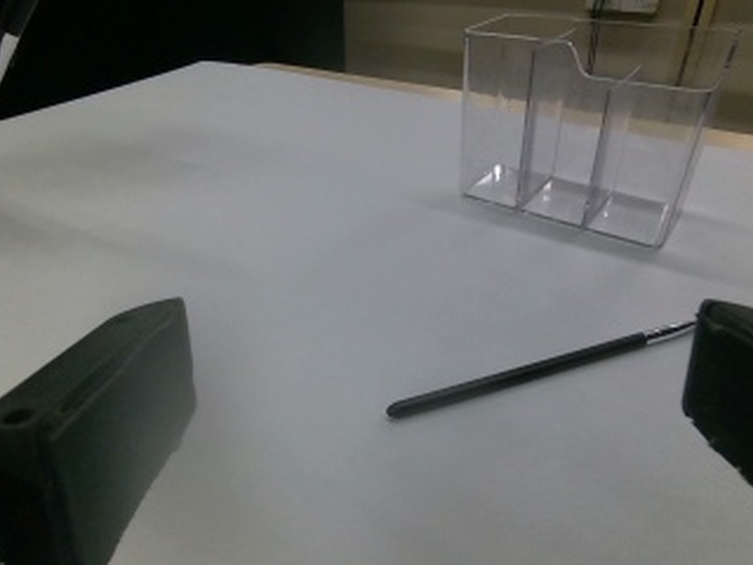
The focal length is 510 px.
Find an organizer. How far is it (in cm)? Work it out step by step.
Pixel: (591, 92)
Endpoints: (465, 121), (699, 138)
Size in the image = sqrt((699 - 465)^2 + (138 - 121)^2) = 235 px
True size: about 12.3 cm
Distance from the camera = focal length * true size / size in the image = 510 * 12.3 / 235 = 26.7 cm
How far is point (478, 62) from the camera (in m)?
0.28
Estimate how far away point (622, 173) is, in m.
0.26
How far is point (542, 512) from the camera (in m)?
0.16
